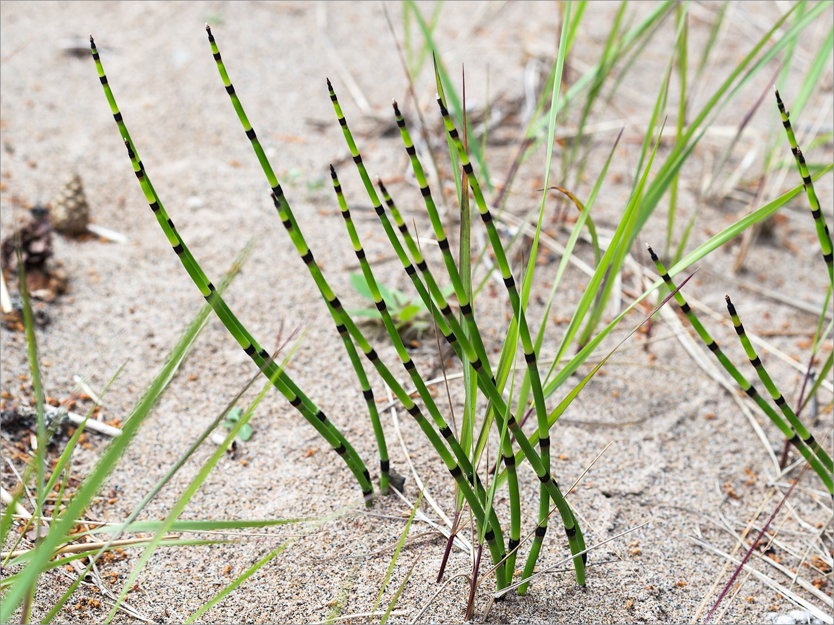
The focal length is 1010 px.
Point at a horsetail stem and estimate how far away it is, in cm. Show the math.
Pixel: (356, 333)
Edges: (206, 29), (502, 583)
Span in the image = √((502 − 206)² + (583 − 29)²) = 628 px
Physical span ≈ 28.0 cm
Distance = focal length × physical span / span in the image = 1010 × 28.0 / 628 = 45.0 cm
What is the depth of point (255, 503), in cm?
53.9
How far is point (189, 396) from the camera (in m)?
0.607
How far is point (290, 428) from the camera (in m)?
0.588
